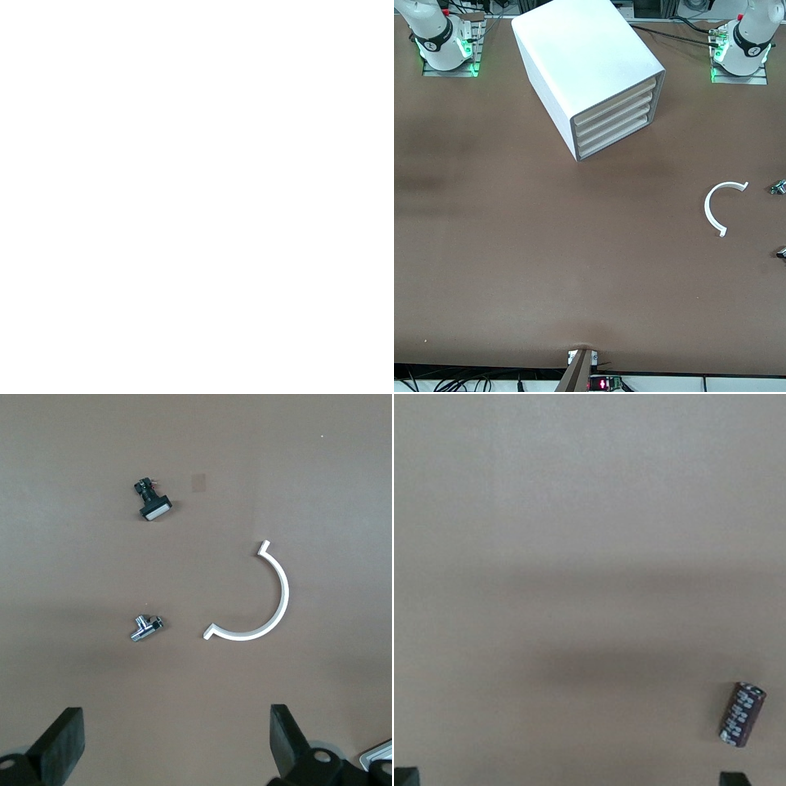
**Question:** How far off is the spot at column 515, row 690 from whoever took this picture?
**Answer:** About 53.6 centimetres from the camera.

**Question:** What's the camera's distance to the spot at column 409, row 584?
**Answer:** About 52.0 centimetres.

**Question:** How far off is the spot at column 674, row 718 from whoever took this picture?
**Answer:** 53.7 centimetres or so.

